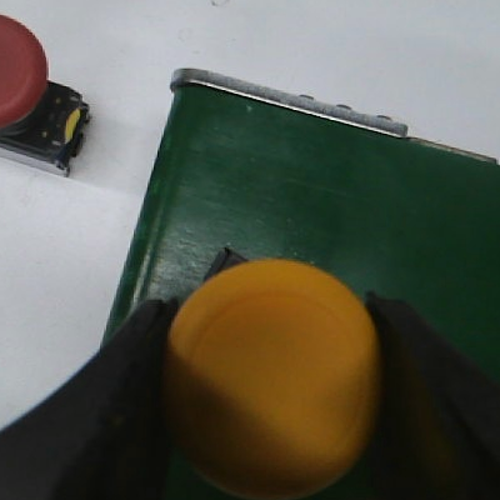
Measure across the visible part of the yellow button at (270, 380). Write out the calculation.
True size: about 3.8 cm
Opposite edges: (164, 380), (379, 380)
Size in the image = 379 - 164 = 215 px
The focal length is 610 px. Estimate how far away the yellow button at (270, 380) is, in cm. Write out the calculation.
Distance = focal length * true size / size in the image = 610 * 3.8 / 215 = 10.8 cm
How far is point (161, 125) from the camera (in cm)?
27.4
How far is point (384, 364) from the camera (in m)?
0.112
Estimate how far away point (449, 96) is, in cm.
28.9
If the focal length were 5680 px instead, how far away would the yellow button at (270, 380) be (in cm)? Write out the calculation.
Distance = focal length * true size / size in the image = 5680 * 3.8 / 215 = 100.4 cm
